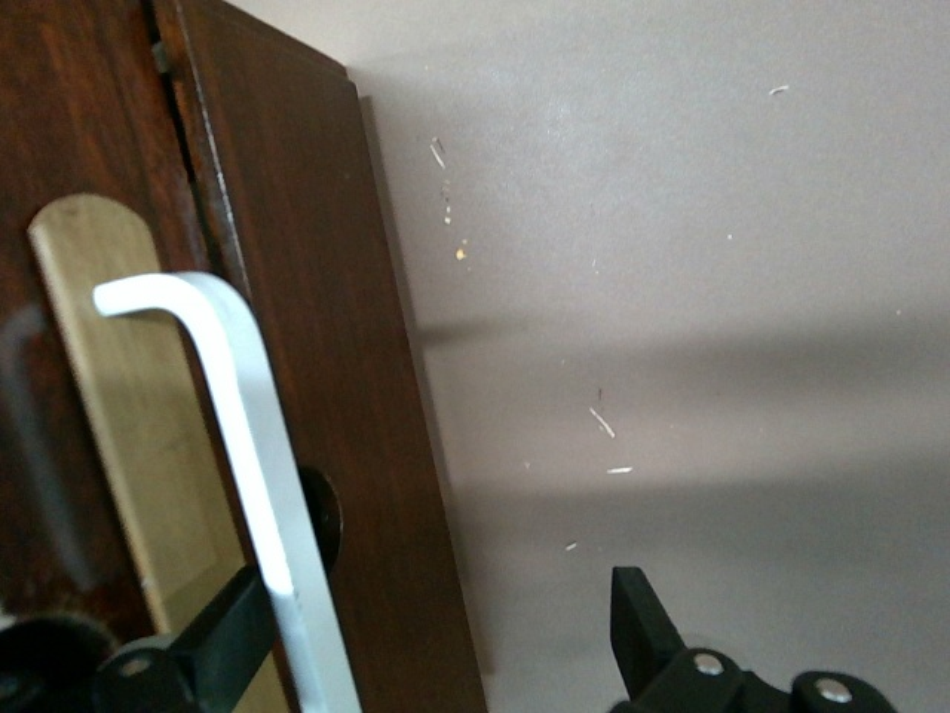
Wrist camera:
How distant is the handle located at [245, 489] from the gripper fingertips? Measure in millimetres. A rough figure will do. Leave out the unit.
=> 64
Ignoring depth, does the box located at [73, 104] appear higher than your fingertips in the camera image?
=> yes
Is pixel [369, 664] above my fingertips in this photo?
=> no
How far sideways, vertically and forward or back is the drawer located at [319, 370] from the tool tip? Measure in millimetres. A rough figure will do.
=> 45 left, 56 up, 41 forward
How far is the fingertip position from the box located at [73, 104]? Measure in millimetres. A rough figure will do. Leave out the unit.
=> 152
